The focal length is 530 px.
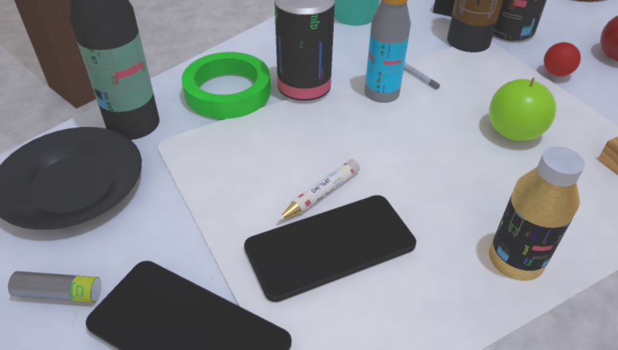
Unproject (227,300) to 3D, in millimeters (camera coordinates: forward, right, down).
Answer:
(442, -68, 103)

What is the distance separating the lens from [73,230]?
0.504 m

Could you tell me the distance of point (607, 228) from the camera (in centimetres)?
51.0

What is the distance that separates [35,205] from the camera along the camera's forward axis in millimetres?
520

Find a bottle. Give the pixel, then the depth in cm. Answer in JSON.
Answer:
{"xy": [538, 215], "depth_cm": 41.1}

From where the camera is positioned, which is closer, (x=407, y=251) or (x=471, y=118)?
(x=407, y=251)

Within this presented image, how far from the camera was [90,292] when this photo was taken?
43.6cm

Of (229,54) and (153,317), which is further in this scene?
(229,54)

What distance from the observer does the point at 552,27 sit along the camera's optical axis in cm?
78.3

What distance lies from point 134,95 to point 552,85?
505 millimetres

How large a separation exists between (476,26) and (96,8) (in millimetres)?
467

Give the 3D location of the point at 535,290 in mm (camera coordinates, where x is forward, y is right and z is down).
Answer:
(460, 195, 99)

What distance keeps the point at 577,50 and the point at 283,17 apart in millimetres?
371

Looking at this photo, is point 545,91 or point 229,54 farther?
point 229,54

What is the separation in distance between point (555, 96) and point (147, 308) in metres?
0.530

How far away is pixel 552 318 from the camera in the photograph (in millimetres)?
1204

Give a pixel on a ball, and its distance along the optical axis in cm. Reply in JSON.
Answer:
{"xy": [562, 59], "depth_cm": 65.9}

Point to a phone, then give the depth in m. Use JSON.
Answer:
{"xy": [327, 247], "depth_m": 0.480}

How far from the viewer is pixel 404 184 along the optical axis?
548 millimetres

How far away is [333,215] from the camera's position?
1.663 feet
